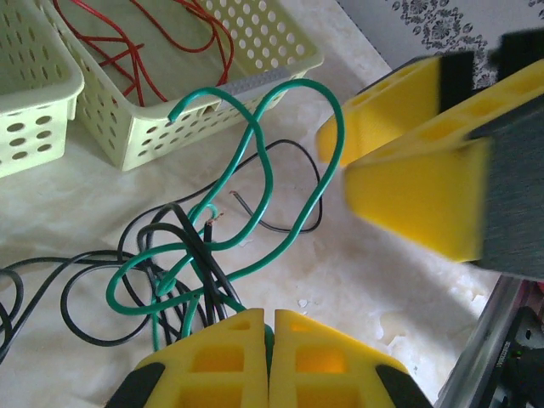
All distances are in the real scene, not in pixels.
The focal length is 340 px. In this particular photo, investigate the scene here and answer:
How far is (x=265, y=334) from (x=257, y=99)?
0.874ft

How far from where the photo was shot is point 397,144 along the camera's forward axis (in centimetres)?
9.5

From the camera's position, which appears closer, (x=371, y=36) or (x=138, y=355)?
(x=138, y=355)

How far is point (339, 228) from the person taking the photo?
340mm

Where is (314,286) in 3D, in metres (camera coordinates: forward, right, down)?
(0.295, 0.043, 0.070)

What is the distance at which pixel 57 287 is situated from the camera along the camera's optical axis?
0.675 ft

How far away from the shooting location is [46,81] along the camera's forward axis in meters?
0.21

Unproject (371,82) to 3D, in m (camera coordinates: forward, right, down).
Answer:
(0.512, 0.161, -0.192)

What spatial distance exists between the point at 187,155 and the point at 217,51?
14.8cm

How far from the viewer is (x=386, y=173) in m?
0.09

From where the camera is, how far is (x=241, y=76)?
371 millimetres

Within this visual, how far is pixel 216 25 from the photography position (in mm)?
372

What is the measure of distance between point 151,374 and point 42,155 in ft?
0.71

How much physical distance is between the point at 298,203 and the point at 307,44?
0.501 feet

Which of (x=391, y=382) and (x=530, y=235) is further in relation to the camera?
(x=530, y=235)

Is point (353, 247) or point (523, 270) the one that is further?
point (353, 247)

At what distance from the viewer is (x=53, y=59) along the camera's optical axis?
191 mm

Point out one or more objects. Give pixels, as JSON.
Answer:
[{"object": "black cables", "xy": [198, 247]}, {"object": "green cable", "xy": [268, 172]}]
